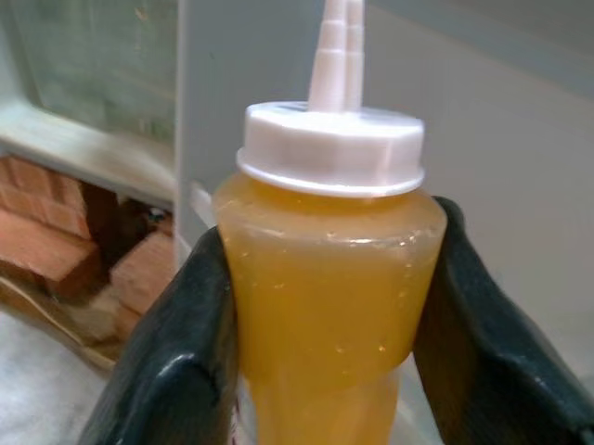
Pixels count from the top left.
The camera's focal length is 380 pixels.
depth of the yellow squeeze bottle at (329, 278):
6.1 centimeters
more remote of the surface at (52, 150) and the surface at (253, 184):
the surface at (52, 150)
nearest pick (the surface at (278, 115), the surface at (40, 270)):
the surface at (278, 115)
